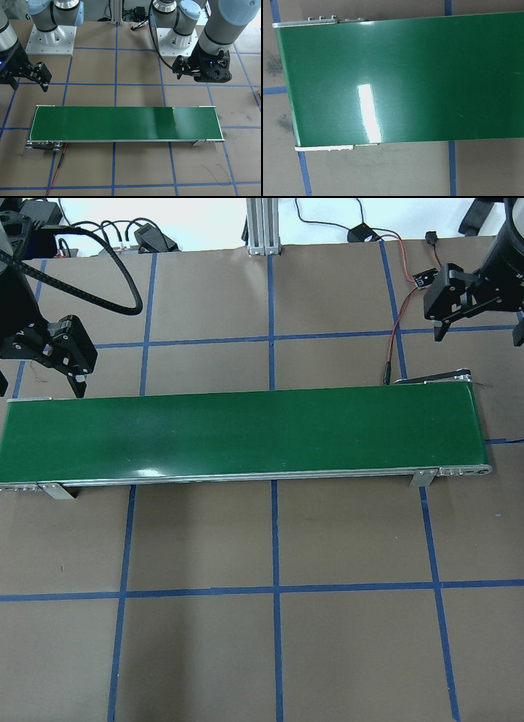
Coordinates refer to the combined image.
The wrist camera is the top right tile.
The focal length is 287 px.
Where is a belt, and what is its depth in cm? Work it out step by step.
Position in the image: (470, 76)
Edges: (446, 17), (452, 139)
Size in pixels = √((452 - 446)² + (139 - 17)²) = 122 px
Real size ≈ 14.9 cm
Distance from the camera = focal length · real size / size in pixels = 287 · 14.9 / 122 = 35.1 cm
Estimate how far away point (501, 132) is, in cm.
36.7
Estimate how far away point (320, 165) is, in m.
0.466
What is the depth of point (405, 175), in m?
0.465
